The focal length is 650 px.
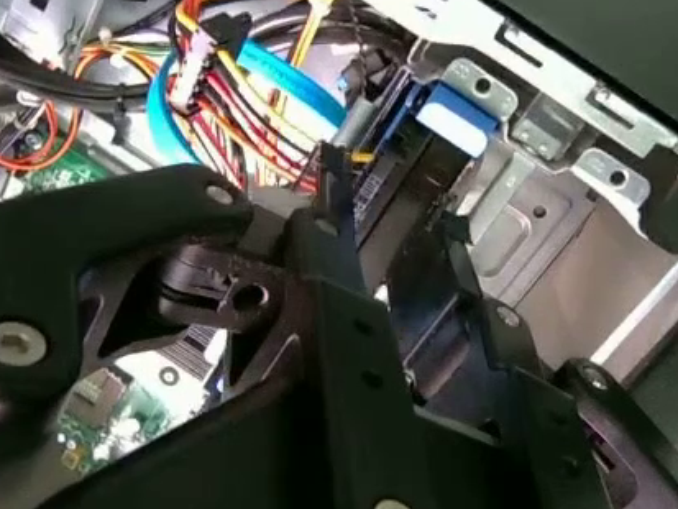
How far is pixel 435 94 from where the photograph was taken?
0.144 metres

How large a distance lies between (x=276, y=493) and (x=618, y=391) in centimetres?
7.5

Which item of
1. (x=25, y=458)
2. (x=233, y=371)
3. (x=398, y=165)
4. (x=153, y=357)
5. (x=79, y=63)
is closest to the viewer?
(x=25, y=458)

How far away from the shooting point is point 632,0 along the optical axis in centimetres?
12.0

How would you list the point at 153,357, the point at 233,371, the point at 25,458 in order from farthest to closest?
the point at 153,357 → the point at 233,371 → the point at 25,458

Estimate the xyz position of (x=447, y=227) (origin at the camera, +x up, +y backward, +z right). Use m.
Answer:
(0.006, -0.148, 0.025)

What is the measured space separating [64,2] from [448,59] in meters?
0.184

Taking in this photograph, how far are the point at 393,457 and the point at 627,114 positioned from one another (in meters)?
0.093

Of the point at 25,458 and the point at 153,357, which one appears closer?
the point at 25,458

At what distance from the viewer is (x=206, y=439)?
72 millimetres

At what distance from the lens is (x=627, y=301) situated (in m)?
0.159

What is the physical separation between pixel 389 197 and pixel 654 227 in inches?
2.34

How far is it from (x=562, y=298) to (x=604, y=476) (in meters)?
0.157

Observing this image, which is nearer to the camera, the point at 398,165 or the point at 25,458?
the point at 25,458

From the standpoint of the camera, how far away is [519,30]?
12.9 cm

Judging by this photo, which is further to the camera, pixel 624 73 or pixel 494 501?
pixel 624 73

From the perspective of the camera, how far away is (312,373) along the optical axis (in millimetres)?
83

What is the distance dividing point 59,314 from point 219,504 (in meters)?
0.028

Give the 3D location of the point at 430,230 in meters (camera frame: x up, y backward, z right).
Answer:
(0.006, -0.152, 0.021)

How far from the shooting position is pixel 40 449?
0.231 ft

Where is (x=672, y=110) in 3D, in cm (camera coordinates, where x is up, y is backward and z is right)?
(2.8, -12.4, 6.4)

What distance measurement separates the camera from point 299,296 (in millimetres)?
99

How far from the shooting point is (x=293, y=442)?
3.02 inches
